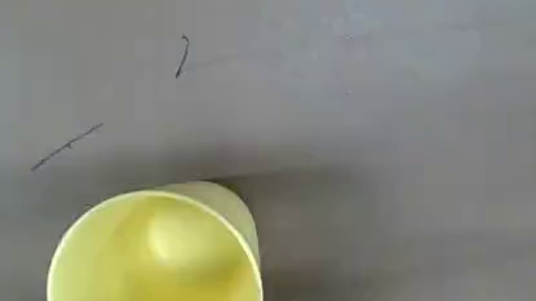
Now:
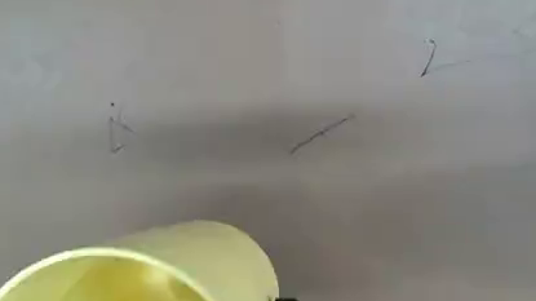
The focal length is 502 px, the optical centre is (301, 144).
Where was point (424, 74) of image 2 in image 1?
[178, 73]
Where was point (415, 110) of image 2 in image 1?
[171, 115]
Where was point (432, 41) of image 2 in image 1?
[185, 38]
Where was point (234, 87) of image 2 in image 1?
out of view
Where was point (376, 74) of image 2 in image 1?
[126, 75]
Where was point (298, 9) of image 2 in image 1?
[33, 3]
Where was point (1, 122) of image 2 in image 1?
out of view
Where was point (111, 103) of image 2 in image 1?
out of view
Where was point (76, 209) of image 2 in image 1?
out of view
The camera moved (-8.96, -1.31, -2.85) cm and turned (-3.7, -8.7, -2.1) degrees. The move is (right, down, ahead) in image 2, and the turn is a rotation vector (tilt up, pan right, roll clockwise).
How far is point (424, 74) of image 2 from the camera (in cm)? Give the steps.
Same point in image 1: (178, 73)
Lens distortion: small
Without the rotation = (178, 73) rotated by (3.7, 8.7, 2.1) degrees = (259, 39)
Shift in x = 259 - 424 = -165 px
Pixels from centre = 259 - 301 = -42 px
Depth = (focal length * move right - pixels from centre * move ahead) / shift = (502 * (-8.96) - (-42) * (-2.85)) / (-165) = (-4497.92 - 119.7) / (-165) = -4617.62 / (-165) = 28.0 cm
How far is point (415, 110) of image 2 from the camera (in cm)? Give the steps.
Same point in image 1: (171, 115)
Lens distortion: small
Without the rotation = (171, 115) rotated by (3.7, 8.7, 2.1) degrees = (251, 80)
Shift in x = 251 - 415 = -164 px
Pixels from centre = 251 - 301 = -50 px
Depth = (focal length * move right - pixels from centre * move ahead) / shift = (502 * (-8.96) - (-50) * (-2.85)) / (-164) = (-4497.92 - 142.5) / (-164) = -4640.42 / (-164) = 28.3 cm
